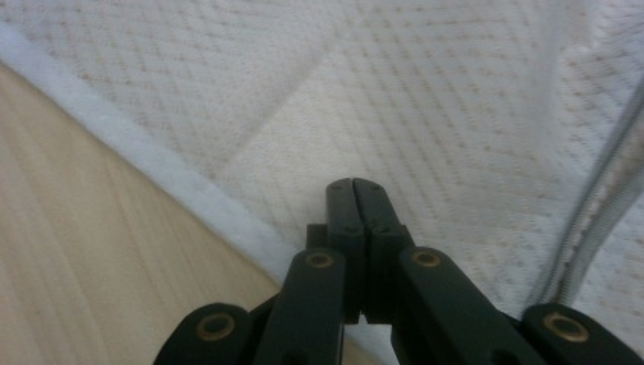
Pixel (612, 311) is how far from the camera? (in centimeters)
~9.8 centimeters
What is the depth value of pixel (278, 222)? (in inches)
~4.6 inches
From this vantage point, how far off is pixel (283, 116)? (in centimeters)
~12.2 centimeters
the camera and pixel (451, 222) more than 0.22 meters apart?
No
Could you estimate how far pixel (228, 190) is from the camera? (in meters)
~0.116 meters
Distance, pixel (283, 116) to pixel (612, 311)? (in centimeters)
~12.2 centimeters
